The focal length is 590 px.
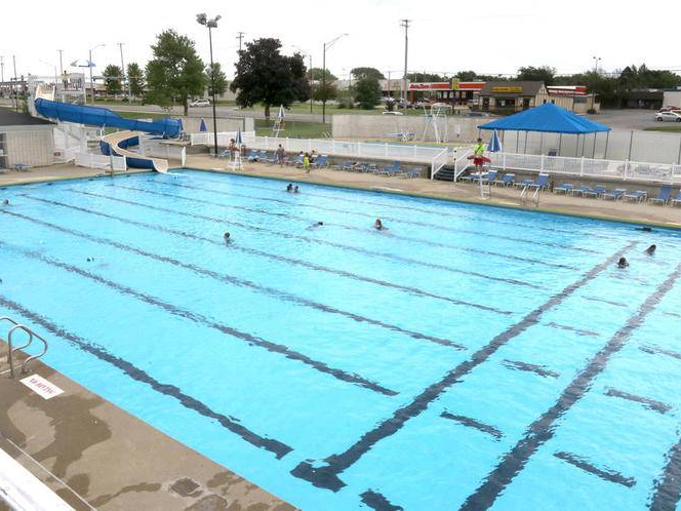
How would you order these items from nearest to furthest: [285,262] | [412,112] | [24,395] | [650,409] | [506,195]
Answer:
[24,395]
[650,409]
[285,262]
[506,195]
[412,112]

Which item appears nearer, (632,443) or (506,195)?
(632,443)

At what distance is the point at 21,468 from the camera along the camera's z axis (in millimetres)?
1813

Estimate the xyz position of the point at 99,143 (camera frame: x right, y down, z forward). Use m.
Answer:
(-14.32, -6.69, 35.13)

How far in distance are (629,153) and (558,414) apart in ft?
69.1

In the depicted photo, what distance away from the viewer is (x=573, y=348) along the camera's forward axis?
33.6 ft

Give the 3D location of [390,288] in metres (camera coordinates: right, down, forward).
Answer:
(1.10, 0.74, 13.12)

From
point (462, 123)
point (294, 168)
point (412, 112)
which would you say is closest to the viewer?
point (294, 168)

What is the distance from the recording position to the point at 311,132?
49632mm

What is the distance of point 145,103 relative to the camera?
6369 centimetres

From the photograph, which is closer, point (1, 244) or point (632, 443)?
point (632, 443)

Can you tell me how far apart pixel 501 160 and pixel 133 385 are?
2117 centimetres

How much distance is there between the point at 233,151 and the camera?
3372 centimetres

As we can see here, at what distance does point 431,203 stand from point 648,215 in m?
7.39

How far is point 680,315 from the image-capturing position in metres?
11.8

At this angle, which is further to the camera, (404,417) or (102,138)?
(102,138)

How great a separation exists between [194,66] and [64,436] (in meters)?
57.6

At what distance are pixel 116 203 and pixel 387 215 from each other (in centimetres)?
999

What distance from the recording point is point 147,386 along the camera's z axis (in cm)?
868

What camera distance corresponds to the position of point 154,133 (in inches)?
1272

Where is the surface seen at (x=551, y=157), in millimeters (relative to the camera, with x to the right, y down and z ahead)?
(8782, -4085, 24796)

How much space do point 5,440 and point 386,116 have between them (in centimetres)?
4410

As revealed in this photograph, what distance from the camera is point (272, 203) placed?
22.4 metres
